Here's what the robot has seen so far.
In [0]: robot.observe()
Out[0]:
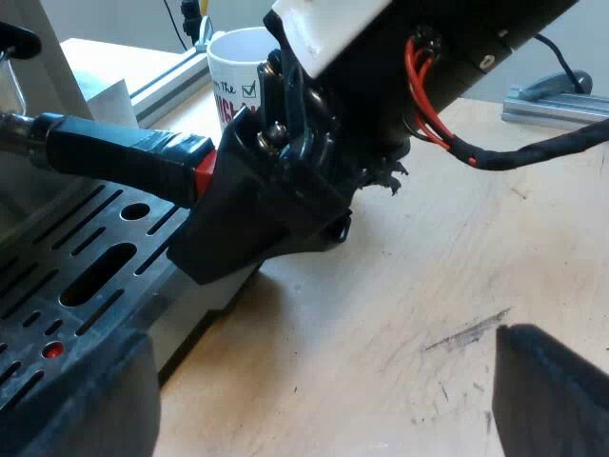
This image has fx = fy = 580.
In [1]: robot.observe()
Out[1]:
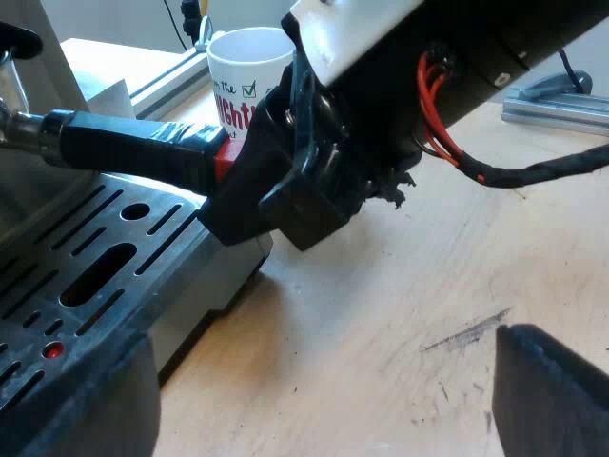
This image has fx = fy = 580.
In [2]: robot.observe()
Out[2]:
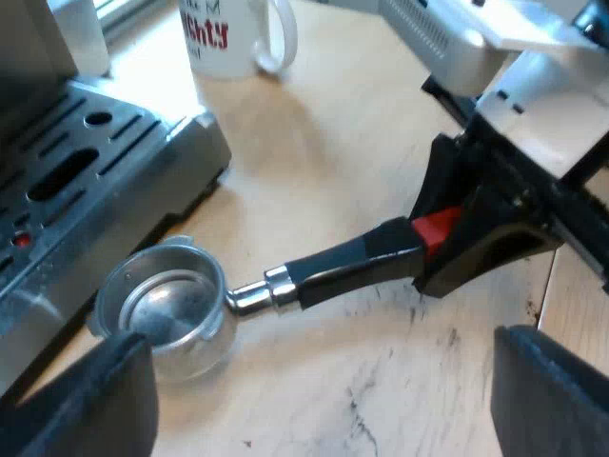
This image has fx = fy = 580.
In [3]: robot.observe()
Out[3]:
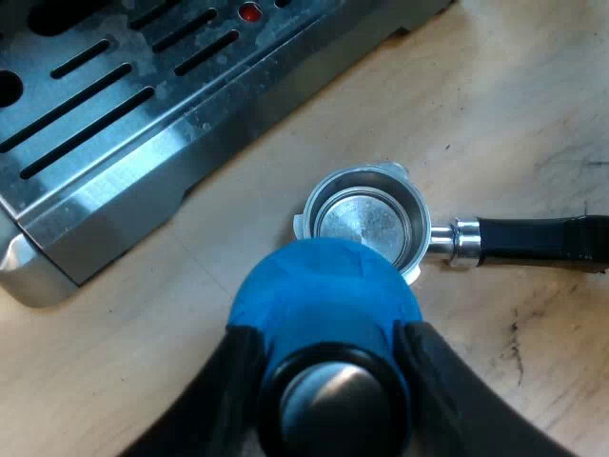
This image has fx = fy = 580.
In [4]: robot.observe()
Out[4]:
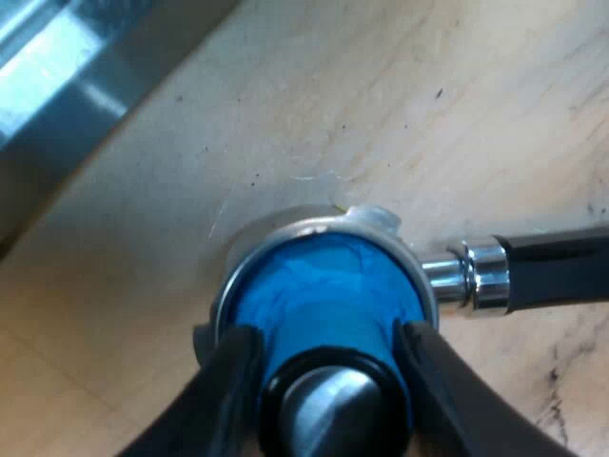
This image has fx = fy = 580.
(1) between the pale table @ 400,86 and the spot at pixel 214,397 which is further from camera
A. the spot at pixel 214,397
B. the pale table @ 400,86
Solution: B.
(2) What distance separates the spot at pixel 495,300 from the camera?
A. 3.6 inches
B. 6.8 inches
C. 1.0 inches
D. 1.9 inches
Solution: B.
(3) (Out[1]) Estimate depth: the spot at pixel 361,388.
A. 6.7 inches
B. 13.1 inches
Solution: B.
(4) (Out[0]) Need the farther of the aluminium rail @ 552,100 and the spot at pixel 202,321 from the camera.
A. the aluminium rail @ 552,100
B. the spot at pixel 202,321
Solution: A.
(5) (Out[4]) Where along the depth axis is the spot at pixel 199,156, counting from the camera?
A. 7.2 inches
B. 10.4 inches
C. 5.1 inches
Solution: A.
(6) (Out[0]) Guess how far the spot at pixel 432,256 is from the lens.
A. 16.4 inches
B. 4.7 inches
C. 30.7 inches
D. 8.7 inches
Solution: A.
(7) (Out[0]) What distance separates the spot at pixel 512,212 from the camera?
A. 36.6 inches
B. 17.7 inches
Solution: B.
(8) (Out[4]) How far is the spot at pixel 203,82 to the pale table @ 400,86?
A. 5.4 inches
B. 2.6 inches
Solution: B.
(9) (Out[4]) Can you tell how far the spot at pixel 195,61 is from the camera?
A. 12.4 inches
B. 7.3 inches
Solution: B.
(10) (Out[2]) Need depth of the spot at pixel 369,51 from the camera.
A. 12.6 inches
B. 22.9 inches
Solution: B.
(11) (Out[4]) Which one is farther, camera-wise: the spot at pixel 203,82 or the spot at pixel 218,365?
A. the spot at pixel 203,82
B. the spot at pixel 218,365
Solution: A.
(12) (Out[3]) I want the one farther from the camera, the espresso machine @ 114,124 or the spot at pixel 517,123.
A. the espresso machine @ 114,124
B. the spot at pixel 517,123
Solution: B.
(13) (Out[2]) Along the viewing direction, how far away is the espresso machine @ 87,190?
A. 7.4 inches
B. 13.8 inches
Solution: B.
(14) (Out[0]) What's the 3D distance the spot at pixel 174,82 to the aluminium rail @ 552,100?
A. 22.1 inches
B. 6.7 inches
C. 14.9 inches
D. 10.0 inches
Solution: C.
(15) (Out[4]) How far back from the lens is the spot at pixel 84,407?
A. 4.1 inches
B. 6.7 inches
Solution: B.
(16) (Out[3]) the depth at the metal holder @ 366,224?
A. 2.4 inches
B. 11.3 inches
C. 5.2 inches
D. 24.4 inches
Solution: B.
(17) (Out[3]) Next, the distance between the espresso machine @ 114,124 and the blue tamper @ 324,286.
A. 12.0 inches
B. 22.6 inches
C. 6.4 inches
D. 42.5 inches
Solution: C.
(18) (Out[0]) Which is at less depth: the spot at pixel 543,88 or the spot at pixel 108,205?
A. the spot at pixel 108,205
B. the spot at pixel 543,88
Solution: A.
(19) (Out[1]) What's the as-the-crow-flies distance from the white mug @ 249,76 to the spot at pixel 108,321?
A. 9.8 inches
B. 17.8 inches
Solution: A.
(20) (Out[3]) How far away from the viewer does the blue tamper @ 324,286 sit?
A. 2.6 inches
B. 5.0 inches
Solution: B.
